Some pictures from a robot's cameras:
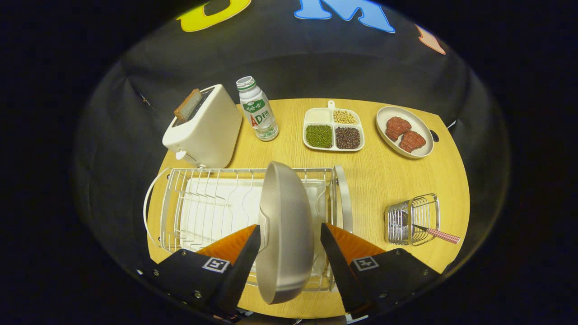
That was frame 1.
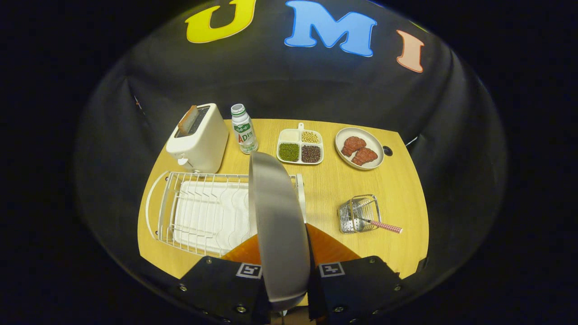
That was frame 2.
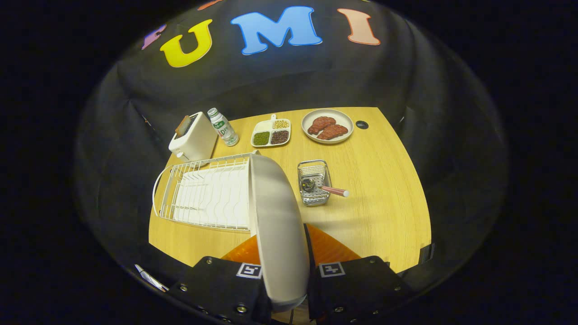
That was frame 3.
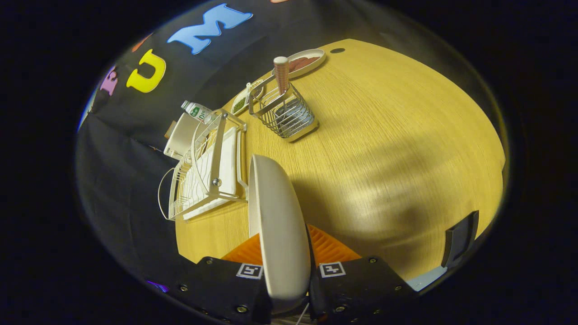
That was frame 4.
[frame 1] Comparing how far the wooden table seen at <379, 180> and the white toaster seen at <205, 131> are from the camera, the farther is the wooden table.
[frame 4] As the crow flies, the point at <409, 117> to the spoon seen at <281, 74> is 188 mm.
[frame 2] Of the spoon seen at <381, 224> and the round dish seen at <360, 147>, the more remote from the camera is the round dish.
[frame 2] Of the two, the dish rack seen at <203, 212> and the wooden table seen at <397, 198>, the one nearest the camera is the dish rack.
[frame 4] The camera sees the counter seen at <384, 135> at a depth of 173 mm.
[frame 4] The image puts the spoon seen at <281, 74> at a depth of 122 mm.
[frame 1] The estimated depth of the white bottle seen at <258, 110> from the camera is 282 mm.
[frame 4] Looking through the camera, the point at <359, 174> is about 176 mm away.
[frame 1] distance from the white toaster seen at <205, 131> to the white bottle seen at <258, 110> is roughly 120 mm
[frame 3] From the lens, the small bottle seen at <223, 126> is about 484 mm away.
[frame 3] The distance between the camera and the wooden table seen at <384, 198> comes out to 361 mm.
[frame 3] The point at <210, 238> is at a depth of 373 mm.
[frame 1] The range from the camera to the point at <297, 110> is 435 mm.
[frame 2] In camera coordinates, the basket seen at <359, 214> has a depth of 352 mm.
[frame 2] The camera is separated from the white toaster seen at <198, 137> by 309 mm.
